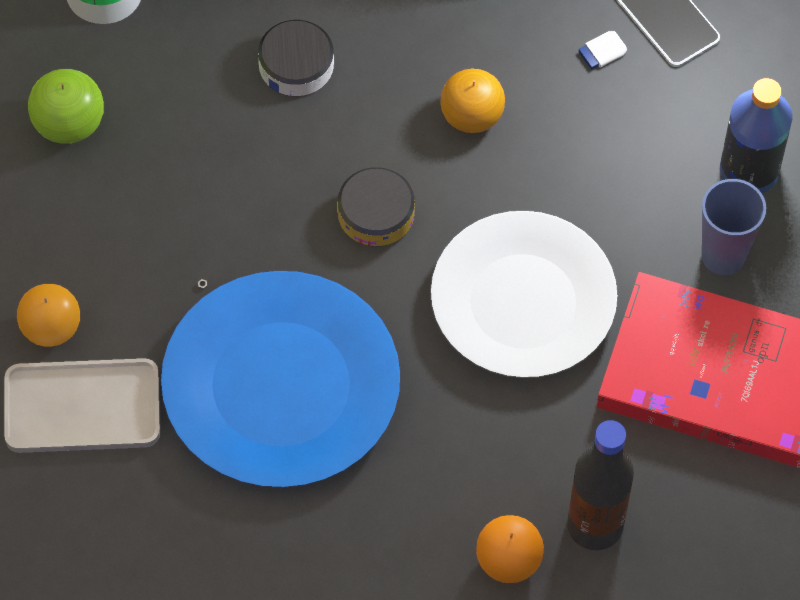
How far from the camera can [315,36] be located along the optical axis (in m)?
3.625

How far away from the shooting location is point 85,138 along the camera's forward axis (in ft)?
11.817

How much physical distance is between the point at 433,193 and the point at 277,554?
46.4 cm

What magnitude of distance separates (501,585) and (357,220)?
0.443m

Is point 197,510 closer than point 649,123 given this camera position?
Yes

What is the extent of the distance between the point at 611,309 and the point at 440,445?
0.241 m

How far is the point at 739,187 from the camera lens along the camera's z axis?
346.5 centimetres

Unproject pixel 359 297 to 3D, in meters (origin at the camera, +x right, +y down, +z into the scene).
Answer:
(-0.044, -0.003, 3.493)

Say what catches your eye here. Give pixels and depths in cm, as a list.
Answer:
- tray (82, 405): 345.0 cm

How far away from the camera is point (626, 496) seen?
3.286 metres

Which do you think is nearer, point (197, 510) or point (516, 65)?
point (197, 510)

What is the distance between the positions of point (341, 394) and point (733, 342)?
426 mm

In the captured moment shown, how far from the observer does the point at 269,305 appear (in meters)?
3.499

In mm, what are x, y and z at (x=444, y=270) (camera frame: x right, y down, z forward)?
(49, -32, 3509)

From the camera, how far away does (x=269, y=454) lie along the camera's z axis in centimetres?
342.2

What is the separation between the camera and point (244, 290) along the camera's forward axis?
3499 millimetres

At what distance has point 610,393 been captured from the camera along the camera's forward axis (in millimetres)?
3433
